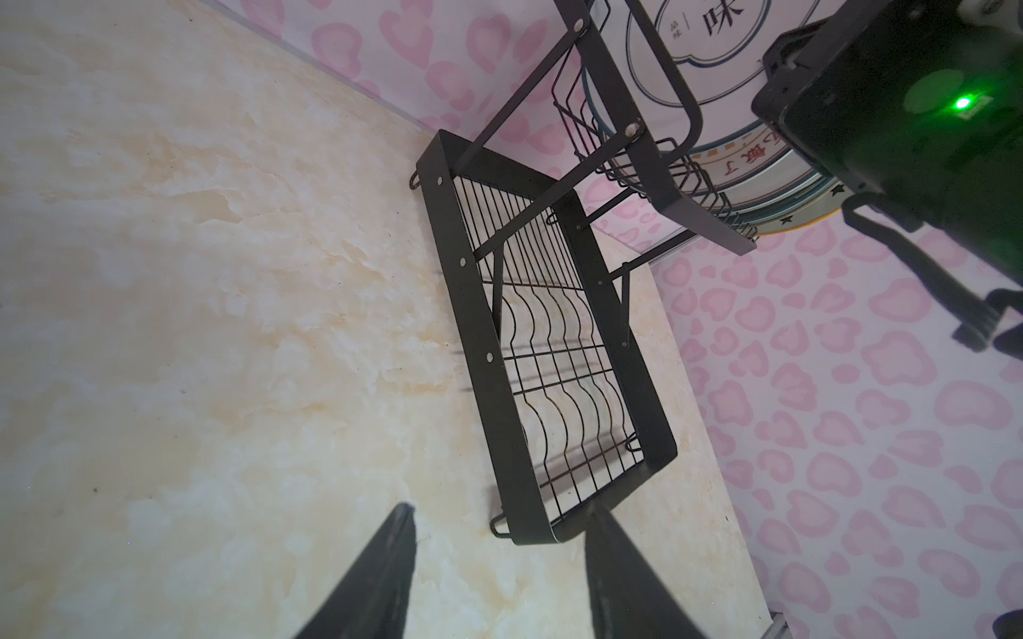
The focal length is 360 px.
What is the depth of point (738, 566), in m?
0.613
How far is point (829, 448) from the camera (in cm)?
64.8
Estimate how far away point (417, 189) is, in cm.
44.4
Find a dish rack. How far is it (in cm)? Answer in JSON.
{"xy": [577, 431], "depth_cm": 45.9}
